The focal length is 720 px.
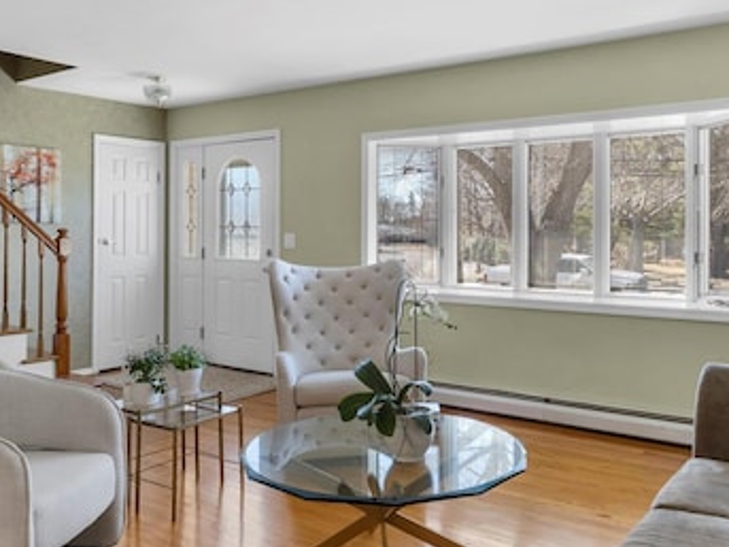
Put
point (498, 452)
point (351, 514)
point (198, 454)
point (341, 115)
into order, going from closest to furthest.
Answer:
point (498, 452), point (351, 514), point (198, 454), point (341, 115)

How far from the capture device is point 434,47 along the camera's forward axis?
4236mm

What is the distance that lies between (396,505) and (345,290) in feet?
7.25

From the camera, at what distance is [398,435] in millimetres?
2674

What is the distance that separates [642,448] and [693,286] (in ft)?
3.15

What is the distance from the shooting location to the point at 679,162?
406 cm

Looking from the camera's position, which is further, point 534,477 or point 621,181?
point 621,181

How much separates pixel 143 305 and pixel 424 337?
2.74 metres

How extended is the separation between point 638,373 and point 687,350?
31 cm

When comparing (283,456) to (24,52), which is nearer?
(283,456)

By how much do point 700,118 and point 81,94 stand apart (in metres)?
4.61

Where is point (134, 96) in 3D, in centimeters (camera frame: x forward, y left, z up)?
(593, 186, 144)

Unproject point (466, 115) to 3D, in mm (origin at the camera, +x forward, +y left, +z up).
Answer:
(4653, -677, 1034)

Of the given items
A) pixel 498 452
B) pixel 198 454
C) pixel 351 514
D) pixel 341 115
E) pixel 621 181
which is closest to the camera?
pixel 498 452

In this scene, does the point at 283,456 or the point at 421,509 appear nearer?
the point at 283,456

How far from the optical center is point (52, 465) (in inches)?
98.5

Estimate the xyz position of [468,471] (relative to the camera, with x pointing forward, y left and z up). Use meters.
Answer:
(2.25, -0.33, -0.62)

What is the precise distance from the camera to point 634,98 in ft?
13.0

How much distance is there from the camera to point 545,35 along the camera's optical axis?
392 cm

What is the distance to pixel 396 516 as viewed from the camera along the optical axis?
253 centimetres

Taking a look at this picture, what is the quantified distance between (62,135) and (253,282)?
1873 mm

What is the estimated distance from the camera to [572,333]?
4.30 meters

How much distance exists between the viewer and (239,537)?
2842mm
